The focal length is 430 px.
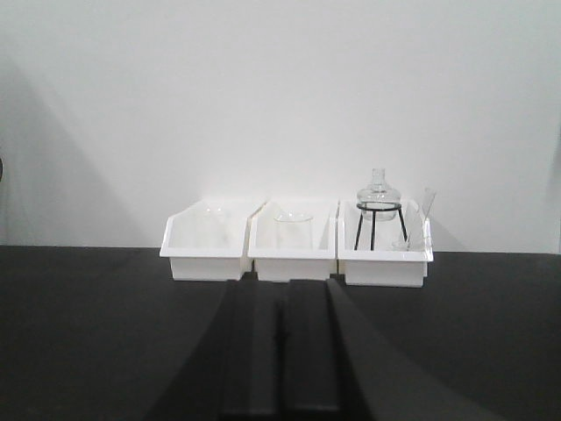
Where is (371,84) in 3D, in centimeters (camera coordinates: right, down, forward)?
(19.0, -22.9, 90.1)

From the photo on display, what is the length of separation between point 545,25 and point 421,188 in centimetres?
38.4

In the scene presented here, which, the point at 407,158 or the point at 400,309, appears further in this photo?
the point at 407,158

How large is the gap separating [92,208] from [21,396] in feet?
2.049

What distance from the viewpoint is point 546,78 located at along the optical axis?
85.2 cm

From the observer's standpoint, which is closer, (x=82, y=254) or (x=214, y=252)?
(x=214, y=252)

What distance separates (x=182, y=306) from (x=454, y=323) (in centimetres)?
40.8

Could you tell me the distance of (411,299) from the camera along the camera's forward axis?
0.692m

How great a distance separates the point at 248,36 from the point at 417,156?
439 mm

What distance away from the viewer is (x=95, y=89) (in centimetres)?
99.7

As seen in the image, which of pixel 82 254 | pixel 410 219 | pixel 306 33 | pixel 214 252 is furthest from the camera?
pixel 82 254

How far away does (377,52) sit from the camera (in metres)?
0.889

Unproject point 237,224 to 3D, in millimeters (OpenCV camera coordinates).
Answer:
(-93, 67, 963)

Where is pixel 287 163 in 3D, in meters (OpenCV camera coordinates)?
(0.016, -0.070, 0.958)

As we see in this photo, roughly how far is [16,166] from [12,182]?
4.3 cm

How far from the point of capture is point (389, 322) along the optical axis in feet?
2.023

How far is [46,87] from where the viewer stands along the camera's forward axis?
101.5 centimetres

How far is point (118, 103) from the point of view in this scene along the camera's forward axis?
99.4cm

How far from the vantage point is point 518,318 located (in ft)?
2.018

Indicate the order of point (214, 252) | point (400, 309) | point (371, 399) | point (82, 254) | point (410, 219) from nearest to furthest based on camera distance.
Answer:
point (371, 399)
point (400, 309)
point (214, 252)
point (410, 219)
point (82, 254)

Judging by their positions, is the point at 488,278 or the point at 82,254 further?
the point at 82,254

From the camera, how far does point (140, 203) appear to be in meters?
1.026

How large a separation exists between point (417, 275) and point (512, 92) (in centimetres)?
42.9
